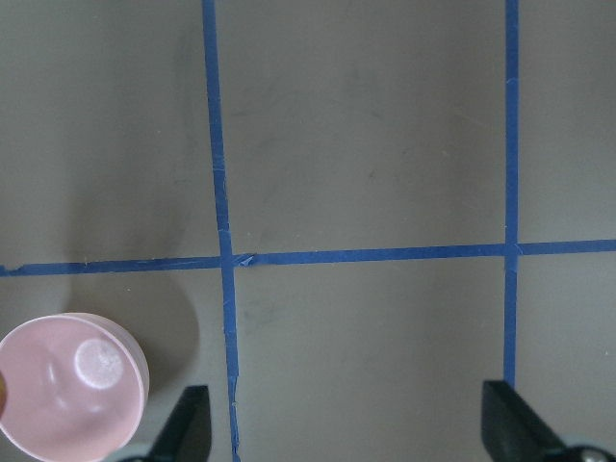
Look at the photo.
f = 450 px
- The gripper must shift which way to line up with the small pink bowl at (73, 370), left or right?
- From what I can see, left.
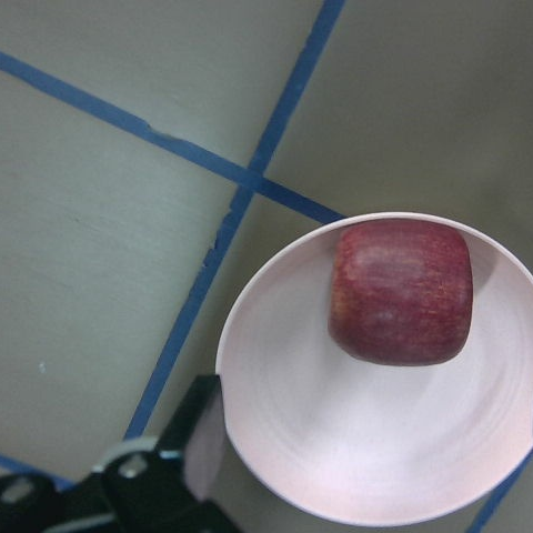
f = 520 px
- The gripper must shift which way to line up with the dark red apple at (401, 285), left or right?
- From what I can see, right.
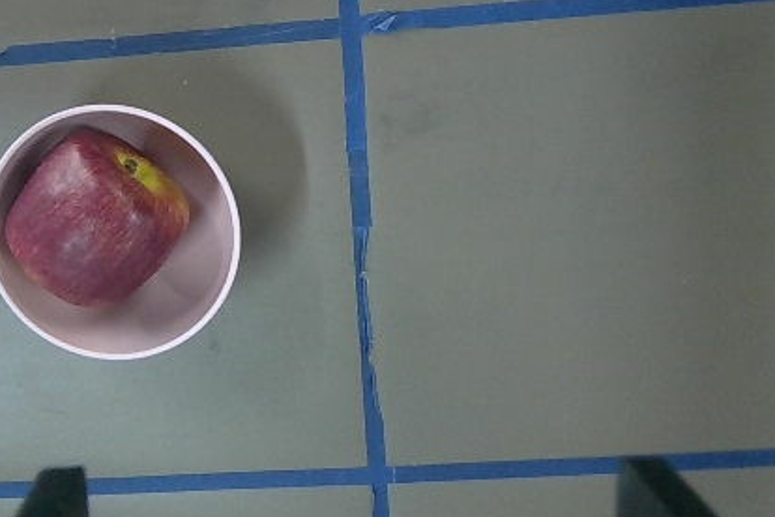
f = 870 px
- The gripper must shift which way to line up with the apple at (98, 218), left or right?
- From what I can see, left.
